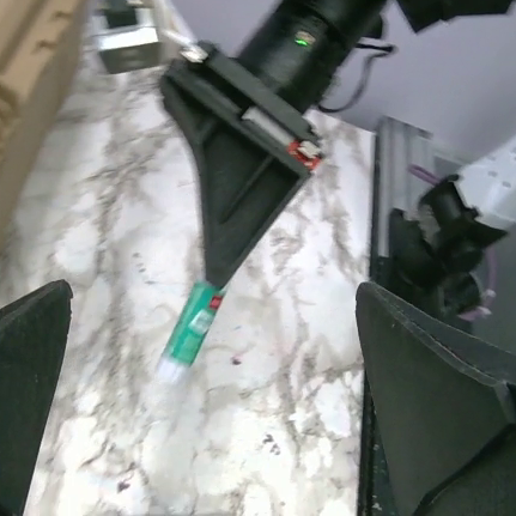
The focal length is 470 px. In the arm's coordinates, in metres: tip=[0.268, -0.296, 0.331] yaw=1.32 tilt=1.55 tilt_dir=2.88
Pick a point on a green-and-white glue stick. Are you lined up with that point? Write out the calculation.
Green-and-white glue stick: at (198, 315)
Going straight down, the gripper lands at: (133, 486)
Offset right in the image: about 0.014 m
Offset up in the image: about 0.055 m
Image right, in the arm's axes = (cos(yaw), sin(yaw)) = (cos(1.32), sin(1.32)) = (0.248, 0.969)
Image up, in the arm's axes = (-sin(yaw), cos(yaw)) = (-0.969, 0.248)
Move = offset right * image right + offset up * image up = 0.014 * (0.248, 0.969) + 0.055 * (-0.969, 0.248) = (-0.050, 0.027) m
Target = tip + move = (0.268, -0.296) + (-0.050, 0.027) = (0.218, -0.269) m
Distance to move = sqrt((-0.050)^2 + 0.027^2) = 0.057 m
Lined up (within 0.02 m)? 0.057 >= 0.02, so no
